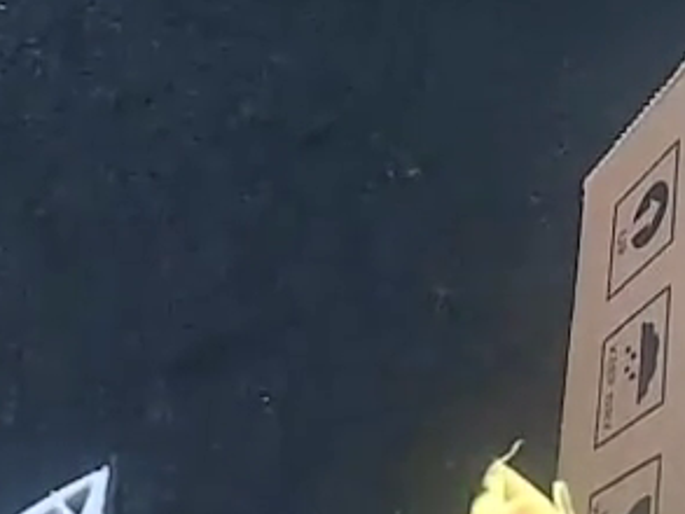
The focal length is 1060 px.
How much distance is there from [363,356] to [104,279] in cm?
5.2

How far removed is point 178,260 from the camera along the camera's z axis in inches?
8.13

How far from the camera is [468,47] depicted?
256 mm

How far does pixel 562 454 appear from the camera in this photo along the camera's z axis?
8.14 inches

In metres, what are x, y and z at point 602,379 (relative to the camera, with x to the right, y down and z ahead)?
(0.047, 0.023, 0.200)

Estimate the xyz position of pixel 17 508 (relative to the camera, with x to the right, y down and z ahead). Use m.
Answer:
(-0.055, 0.042, 0.173)

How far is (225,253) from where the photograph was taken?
210 millimetres

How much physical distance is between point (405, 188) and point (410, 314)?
1.20 inches

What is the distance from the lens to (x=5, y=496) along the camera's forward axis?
0.570 ft

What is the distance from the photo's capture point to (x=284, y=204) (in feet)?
0.722

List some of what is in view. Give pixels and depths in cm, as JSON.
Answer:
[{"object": "cardboard box", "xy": [658, 346], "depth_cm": 18.2}]

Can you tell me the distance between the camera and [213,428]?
7.52 inches

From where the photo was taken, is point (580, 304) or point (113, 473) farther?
point (580, 304)

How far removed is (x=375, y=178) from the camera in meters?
0.230

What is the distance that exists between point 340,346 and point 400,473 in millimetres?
27

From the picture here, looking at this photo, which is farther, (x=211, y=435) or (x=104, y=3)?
(x=104, y=3)

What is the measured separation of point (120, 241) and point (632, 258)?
9.7cm
